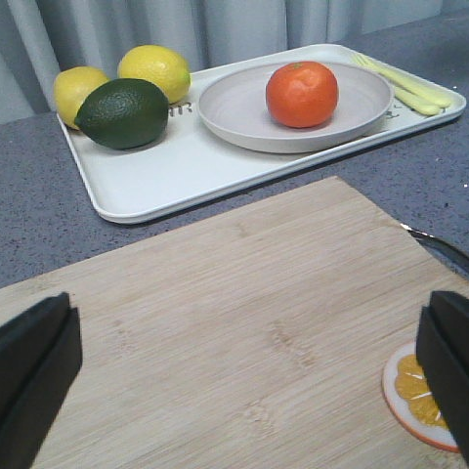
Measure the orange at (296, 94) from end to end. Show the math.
Physical span ≈ 6.7 cm
Edge pixels: (266, 94), (337, 94)
Apparent span = 337 - 266 = 71 px
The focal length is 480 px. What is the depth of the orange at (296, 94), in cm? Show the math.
Distance from the camera = focal length * physical span / apparent span = 480 * 6.7 / 71 = 45.3 cm
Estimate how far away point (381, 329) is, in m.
0.260
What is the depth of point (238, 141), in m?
0.441
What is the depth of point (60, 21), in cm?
56.3
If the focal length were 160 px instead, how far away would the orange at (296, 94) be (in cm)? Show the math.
Distance from the camera = focal length * physical span / apparent span = 160 * 6.7 / 71 = 15.1 cm
